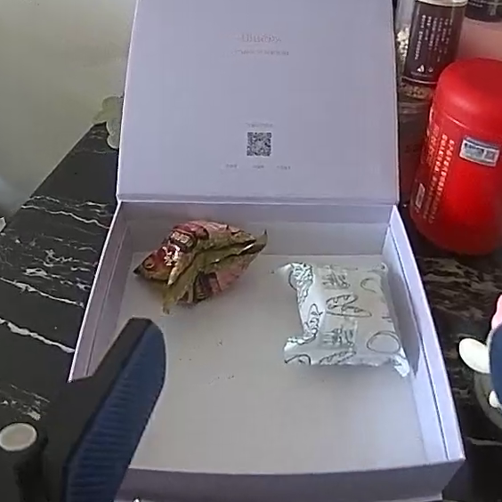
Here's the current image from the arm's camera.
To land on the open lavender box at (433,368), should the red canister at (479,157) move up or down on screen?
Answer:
down
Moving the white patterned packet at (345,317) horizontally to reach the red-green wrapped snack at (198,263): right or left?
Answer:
left
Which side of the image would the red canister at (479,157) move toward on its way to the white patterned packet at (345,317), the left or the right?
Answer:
left
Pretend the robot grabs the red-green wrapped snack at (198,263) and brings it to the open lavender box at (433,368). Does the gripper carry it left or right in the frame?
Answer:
right
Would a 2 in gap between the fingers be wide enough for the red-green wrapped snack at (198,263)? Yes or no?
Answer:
no
